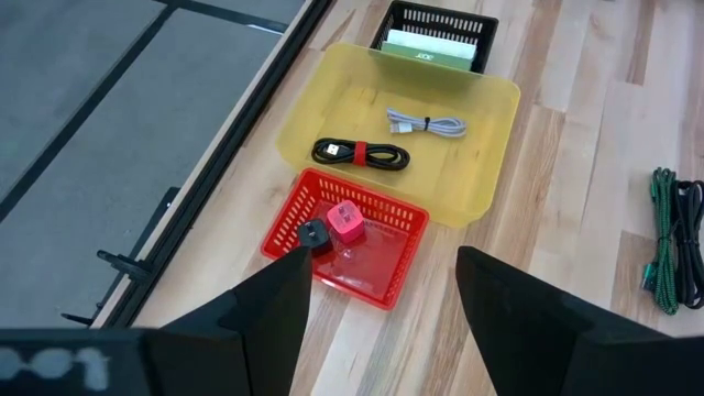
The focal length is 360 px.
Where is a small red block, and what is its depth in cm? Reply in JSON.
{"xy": [343, 221], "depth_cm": 40.1}
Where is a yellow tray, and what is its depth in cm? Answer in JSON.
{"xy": [483, 105], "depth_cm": 47.6}
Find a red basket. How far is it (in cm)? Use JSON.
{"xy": [387, 279], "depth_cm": 40.9}
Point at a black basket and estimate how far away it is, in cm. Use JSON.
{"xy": [438, 22], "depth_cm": 52.3}
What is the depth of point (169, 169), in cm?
144.1
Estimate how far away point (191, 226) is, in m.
0.457
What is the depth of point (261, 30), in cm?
174.8
